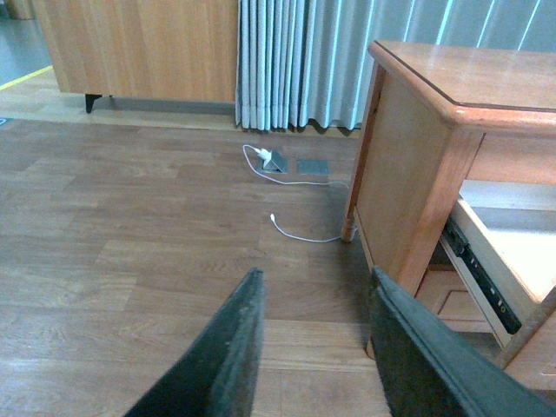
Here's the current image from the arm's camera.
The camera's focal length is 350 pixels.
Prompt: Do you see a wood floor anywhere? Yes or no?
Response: Yes.

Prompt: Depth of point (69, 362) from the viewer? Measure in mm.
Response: 653 mm.

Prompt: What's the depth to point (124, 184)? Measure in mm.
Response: Estimated at 1188 mm.

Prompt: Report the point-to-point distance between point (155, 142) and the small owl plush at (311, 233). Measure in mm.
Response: I can't find the small owl plush in this picture.

